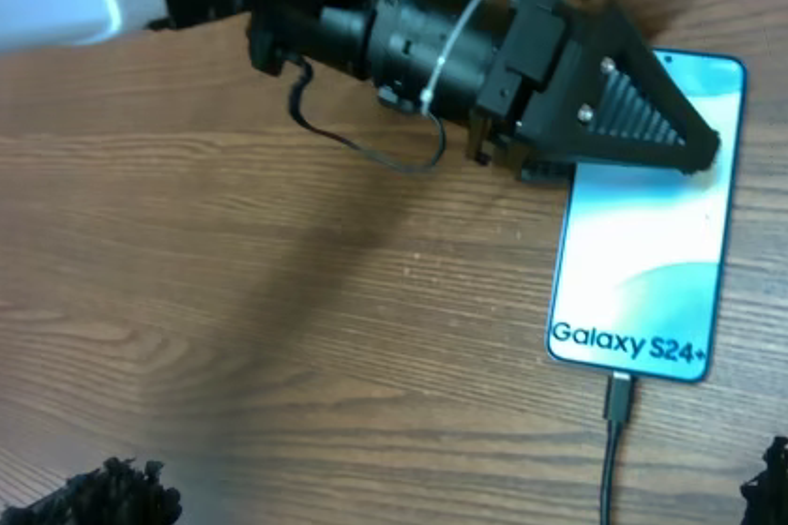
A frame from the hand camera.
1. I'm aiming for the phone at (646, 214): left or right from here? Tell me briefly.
Right for the phone at (646, 214).
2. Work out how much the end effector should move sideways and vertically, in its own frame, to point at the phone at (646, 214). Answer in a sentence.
It's 9.3cm to the right and 2.7cm down.
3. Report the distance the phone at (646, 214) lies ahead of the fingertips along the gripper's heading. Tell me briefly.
Something like 21.6cm.
